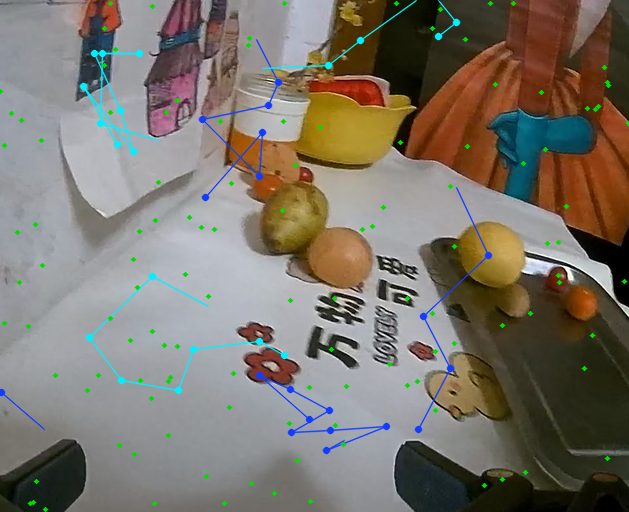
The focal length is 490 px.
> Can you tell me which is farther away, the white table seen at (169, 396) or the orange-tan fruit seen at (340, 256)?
The orange-tan fruit.
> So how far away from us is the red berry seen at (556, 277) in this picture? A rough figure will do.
45 cm.
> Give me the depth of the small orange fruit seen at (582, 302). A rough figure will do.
40 cm.
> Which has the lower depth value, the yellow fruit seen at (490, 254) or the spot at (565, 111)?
The yellow fruit seen at (490, 254).
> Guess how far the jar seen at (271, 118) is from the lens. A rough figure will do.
53 cm.
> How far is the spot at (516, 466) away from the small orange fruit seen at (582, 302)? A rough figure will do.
23 cm.
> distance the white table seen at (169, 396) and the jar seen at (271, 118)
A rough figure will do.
38 cm.
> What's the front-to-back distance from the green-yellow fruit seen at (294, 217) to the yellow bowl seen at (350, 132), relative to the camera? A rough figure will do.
23 cm.
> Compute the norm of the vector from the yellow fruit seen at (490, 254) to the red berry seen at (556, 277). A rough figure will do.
10 cm.
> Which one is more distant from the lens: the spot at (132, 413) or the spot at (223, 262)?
The spot at (223, 262).
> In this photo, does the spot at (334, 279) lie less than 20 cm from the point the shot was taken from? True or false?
False.
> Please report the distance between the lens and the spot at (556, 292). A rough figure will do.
45 cm.
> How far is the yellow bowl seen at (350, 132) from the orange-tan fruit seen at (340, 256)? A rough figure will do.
30 cm.
